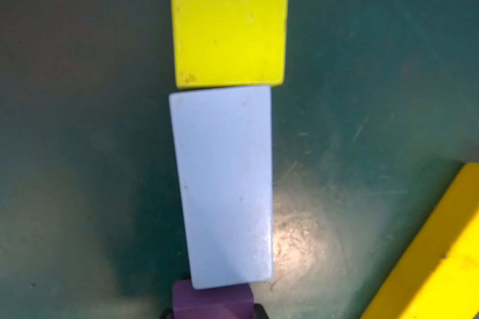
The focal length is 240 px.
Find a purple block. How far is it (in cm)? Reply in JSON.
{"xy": [211, 313], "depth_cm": 8.2}
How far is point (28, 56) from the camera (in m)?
0.072
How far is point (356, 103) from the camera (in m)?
0.082
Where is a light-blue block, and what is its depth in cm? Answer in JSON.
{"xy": [221, 120], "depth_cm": 6.7}
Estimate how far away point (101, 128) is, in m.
0.079
